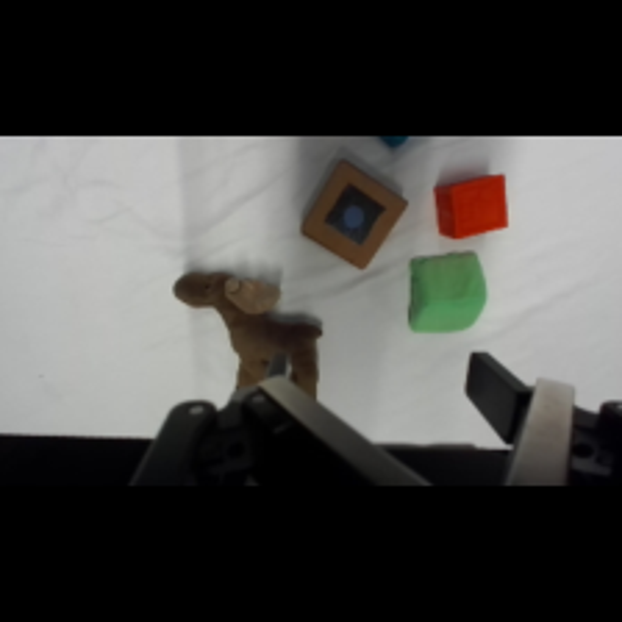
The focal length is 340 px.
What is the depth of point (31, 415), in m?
0.510
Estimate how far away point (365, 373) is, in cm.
48.1
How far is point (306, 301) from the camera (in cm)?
44.7
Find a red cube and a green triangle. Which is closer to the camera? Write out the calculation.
Red cube: pixel (473, 206), depth ≈ 35.8 cm
Green triangle: pixel (445, 292), depth ≈ 40.2 cm
Comparison: 35.8 < 40.2
Closer to the camera: red cube
